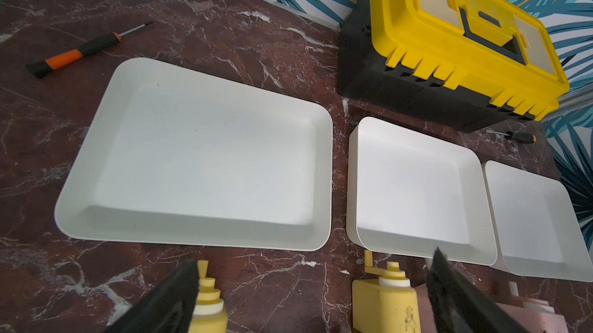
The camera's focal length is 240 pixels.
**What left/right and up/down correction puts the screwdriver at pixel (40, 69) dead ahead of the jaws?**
left by 30.1 centimeters, then up by 3.2 centimeters

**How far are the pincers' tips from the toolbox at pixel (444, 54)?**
30.8 centimeters

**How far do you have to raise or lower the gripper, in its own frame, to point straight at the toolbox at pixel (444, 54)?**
up by 3.8 centimeters

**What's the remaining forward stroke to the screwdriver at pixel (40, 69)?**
20.2 centimeters

